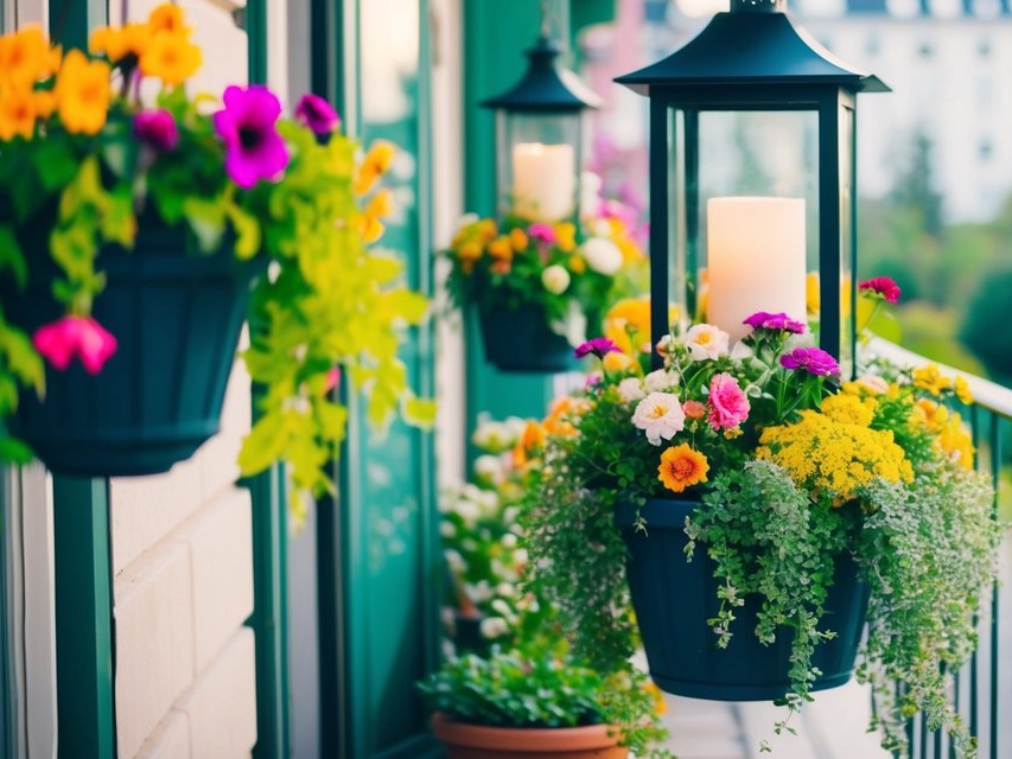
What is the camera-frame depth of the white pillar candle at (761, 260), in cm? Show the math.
Edge pixels: (735, 196), (735, 341)
True size across the line of sight: about 20.7 cm
Size in the image = 341 - 196 = 145 px
Focal length: about 1430 px
Depth = focal length * true size / size in the image = 1430 * 20.7 / 145 = 204.1 cm
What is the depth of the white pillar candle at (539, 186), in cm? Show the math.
Edge pixels: (543, 143), (543, 220)
True size across the line of sight: about 19.9 cm
Size in the image = 220 - 143 = 77 px
Depth = focal length * true size / size in the image = 1430 * 19.9 / 77 = 369.6 cm
